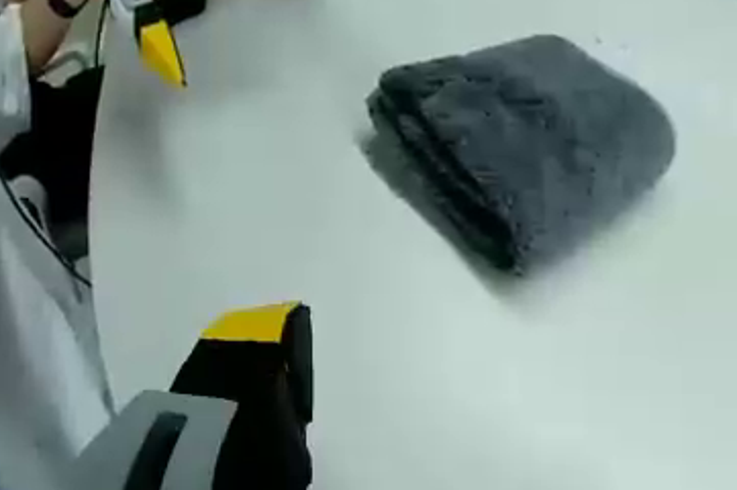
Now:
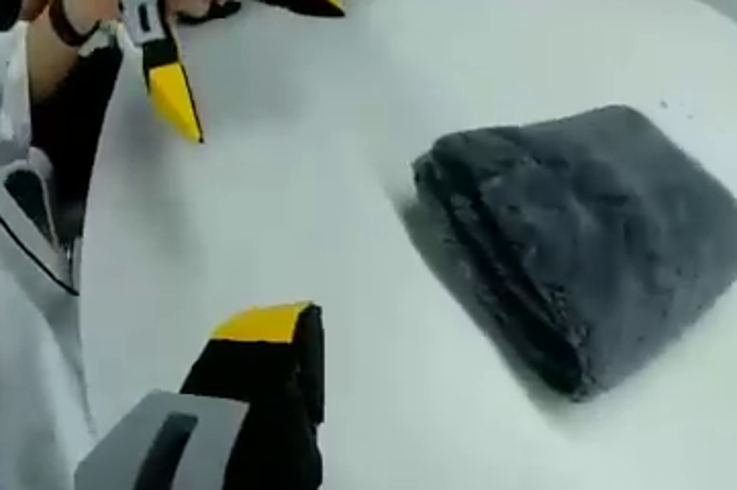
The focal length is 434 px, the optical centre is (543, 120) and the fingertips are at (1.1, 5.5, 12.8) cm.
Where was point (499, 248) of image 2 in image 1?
[439, 151]
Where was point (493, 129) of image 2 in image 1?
[433, 60]
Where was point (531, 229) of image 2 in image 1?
[462, 129]
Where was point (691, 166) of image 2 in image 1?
[609, 75]
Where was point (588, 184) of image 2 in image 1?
[511, 92]
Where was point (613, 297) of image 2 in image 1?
[536, 174]
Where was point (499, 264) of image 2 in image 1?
[441, 165]
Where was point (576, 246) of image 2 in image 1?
[502, 138]
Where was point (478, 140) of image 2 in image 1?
[416, 68]
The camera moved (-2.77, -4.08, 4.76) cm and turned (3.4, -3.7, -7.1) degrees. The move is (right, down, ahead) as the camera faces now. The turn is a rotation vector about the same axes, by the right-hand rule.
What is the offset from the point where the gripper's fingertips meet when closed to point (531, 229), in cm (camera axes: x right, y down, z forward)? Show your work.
Match in image 1: (462, 129)
Lens distortion: small
Without the rotation = (462, 129) rotated by (-3.4, 3.7, 7.1) degrees = (488, 146)
Shift in y = 146 - 229 = -83 px
Pixels from centre = 146 - 120 = 26 px
Depth = (focal length * move down - pixels from centre * move ahead) / shift = (434 * (-4.08) - 26 * 4.76) / (-83) = (-1770.72 - 123.76) / (-83) = -1894.48 / (-83) = 22.8 cm
Right of the camera = (x - centre x) * depth / focal length = (531 - 543) * 22.8 / 434 = -0.6 cm
Down from the camera = (y - centre y) * depth / focal length = (229 - 120) * 22.8 / 434 = 5.7 cm
From the fingertips = (right, down, depth) - fingertips = (-0.6, 5.7, 22.8) - (1.1, 5.5, 12.8) = (-1.7, 0.2, 10.0) cm
Between the fingers? no
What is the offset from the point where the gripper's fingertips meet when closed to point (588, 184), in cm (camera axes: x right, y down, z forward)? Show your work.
Match in image 1: (511, 92)
Lens distortion: small
Without the rotation = (511, 92) rotated by (-3.4, 3.7, 7.1) degrees = (541, 116)
Shift in y = 116 - 184 = -68 px
Pixels from centre = 116 - 120 = -4 px
Depth = (focal length * move down - pixels from centre * move ahead) / shift = (434 * (-4.08) - (-4) * 4.76) / (-68) = (-1770.72 - (-19.04)) / (-68) = -1751.68 / (-68) = 25.8 cm
Right of the camera = (x - centre x) * depth / focal length = (588 - 543) * 25.8 / 434 = 2.7 cm
Down from the camera = (y - centre y) * depth / focal length = (184 - 120) * 25.8 / 434 = 3.8 cm
From the fingertips = (right, down, depth) - fingertips = (2.7, 3.8, 25.8) - (1.1, 5.5, 12.8) = (1.6, -1.7, 13.0) cm
Between the fingers? no
